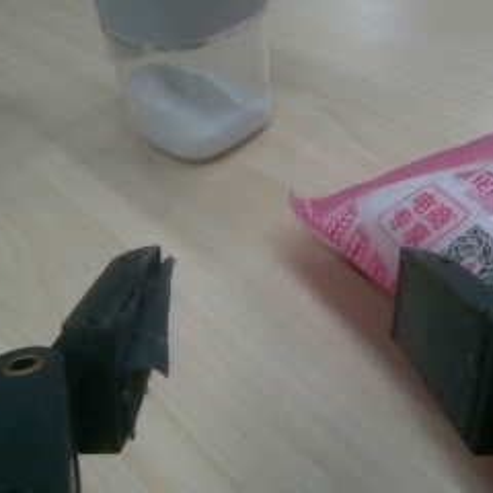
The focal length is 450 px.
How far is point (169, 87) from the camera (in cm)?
22.0
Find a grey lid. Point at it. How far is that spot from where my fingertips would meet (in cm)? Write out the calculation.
Where the fingertips would meet: at (273, 272), depth ≈ 11.2 cm
Grey lid: at (161, 23), depth ≈ 19.0 cm
Ahead = object depth - fingertip depth = 19.0 - 11.2 = 7.8 cm
Right of the fingertips ≈ -4.2 cm
Down from the fingertips ≈ -10.2 cm
Straight-line distance = sqrt(ahead^2 + right^2 + down^2) = sqrt(7.8^2 + (-4.2)^2 + (-10.2)^2) = 13.5 cm
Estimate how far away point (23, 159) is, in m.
0.269
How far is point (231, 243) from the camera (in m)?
0.209
